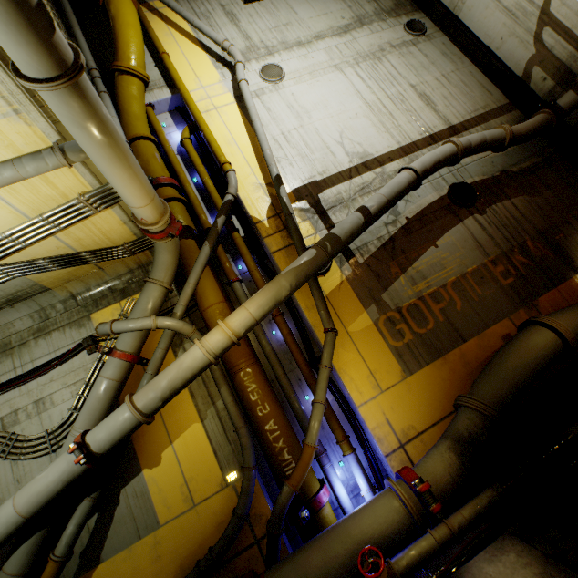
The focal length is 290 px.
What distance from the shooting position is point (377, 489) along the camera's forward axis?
20.0 ft

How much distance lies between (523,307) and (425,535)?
5711 millimetres

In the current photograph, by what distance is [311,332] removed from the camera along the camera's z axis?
6.96 meters

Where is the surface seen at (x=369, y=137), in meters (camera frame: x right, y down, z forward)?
(2.40, -4.50, 8.66)

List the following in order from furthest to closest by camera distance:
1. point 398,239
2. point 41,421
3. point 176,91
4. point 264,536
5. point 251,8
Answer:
point 251,8
point 176,91
point 398,239
point 41,421
point 264,536

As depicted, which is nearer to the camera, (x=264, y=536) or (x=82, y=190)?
(x=82, y=190)

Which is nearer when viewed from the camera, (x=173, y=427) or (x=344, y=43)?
(x=173, y=427)

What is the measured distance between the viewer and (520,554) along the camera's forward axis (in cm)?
355

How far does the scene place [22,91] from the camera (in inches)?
126

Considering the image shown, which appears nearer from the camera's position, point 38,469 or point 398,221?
point 38,469

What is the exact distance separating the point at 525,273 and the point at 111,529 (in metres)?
10.7

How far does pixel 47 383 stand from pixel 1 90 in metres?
5.35

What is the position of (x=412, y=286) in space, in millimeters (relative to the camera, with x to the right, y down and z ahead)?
(3043, -54, 7165)

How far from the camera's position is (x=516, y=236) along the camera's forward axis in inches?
307

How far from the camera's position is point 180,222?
5.49 m

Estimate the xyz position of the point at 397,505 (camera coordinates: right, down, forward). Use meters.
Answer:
(1.73, 3.44, 4.61)

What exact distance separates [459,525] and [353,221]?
17.6 feet

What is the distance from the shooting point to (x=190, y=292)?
6.44 metres

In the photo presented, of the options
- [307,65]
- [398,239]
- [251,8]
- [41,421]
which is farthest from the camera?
[251,8]

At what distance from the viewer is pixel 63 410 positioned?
5.89 metres

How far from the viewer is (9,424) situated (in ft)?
18.9

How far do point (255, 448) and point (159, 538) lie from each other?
2194mm

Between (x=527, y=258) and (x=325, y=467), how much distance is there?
7.24 metres
